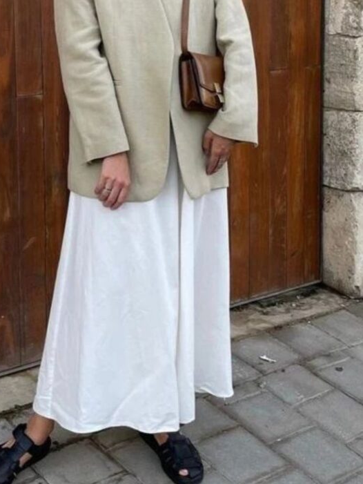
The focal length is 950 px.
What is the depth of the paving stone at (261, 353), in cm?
393.0
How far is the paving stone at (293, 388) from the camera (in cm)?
364.8
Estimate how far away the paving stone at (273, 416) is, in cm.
340.6
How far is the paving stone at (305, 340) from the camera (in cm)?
406.6
